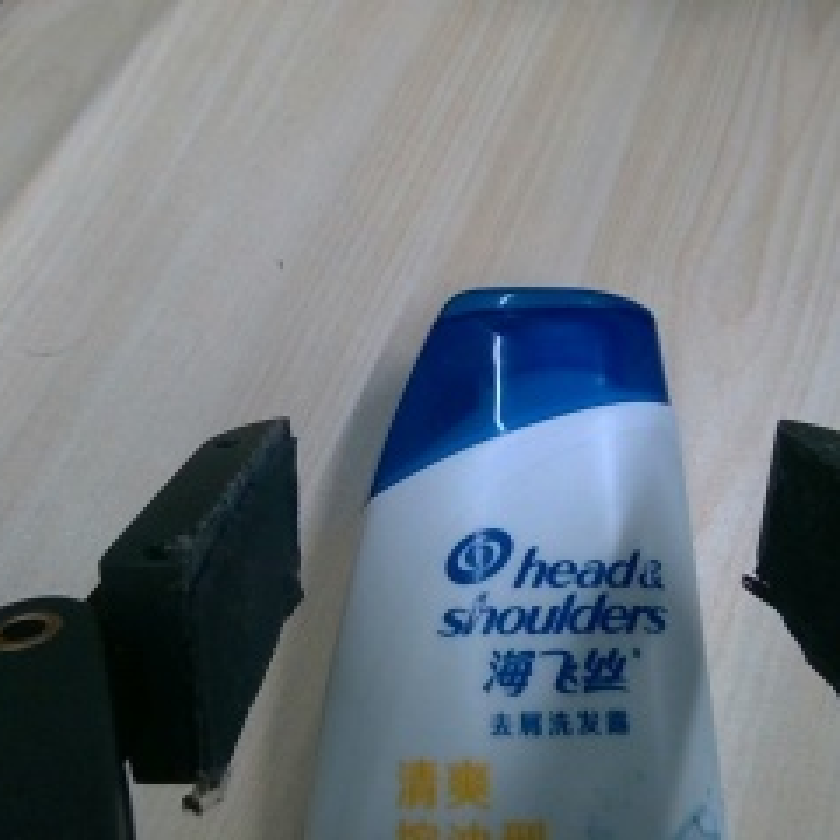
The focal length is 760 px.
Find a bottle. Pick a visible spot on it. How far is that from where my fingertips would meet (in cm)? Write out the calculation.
Where the fingertips would meet: pixel (530, 470), depth ≈ 11.4 cm
Bottle: pixel (530, 526), depth ≈ 11.2 cm
Ahead = object depth - fingertip depth = 11.2 - 11.4 = -0.2 cm
Right of the fingertips ≈ 0.0 cm
Down from the fingertips ≈ 0.8 cm
Total distance = sqrt(ahead^2 + right^2 + down^2) = sqrt((-0.2)^2 + 0.0^2 + 0.8^2) = 0.8 cm
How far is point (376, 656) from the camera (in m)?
0.109
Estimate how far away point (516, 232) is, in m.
0.174
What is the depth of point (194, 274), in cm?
15.8
